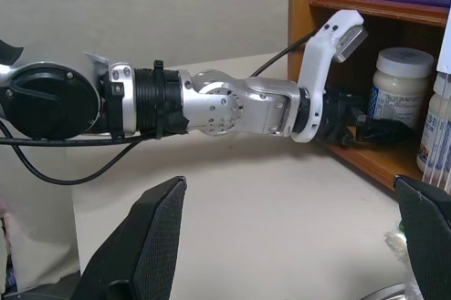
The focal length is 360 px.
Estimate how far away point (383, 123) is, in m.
0.345
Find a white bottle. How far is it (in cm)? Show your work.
Pixel: (404, 67)
Edges: (391, 118), (409, 48)
Apparent size = sqrt((409 - 391)**2 + (118 - 48)**2) = 72 px
Physical size ~ 6.8 cm
Distance from the camera = focal length * physical size / apparent size = 360 * 6.8 / 72 = 34.0 cm
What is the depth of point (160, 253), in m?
0.082
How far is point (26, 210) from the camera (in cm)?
93.4
